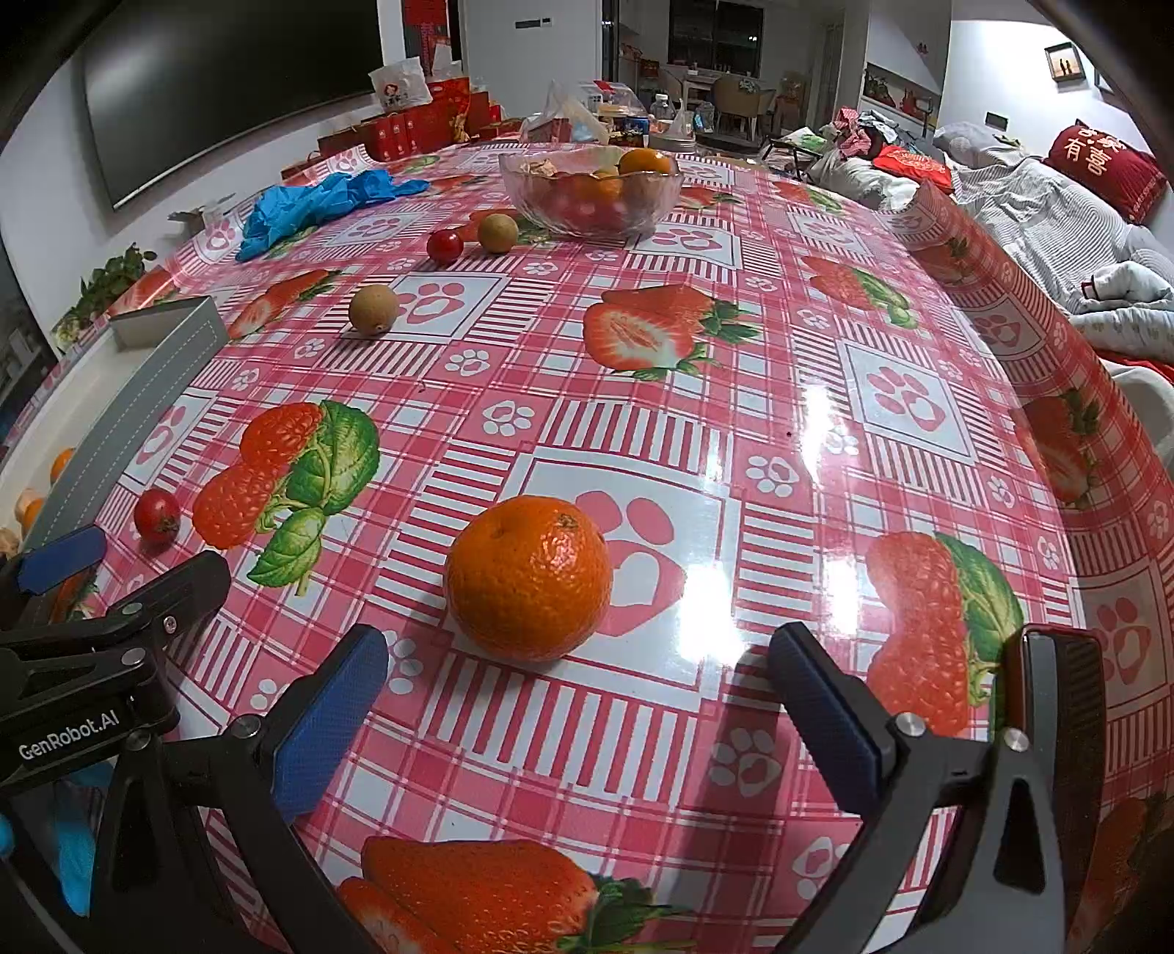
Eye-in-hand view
Suppose the cherry tomato at (446, 246) were placed in the orange at (527, 571)'s spot. Would it appear smaller in the camera image than it does now?
no

Subtracting the camera distance of the cherry tomato at (446, 246) from that of the orange at (527, 571), is the result negative or positive?
negative

Scrolling through this picture from its upper end, which of the cherry tomato at (446, 246) or the orange at (527, 571) do you come across first?
the cherry tomato

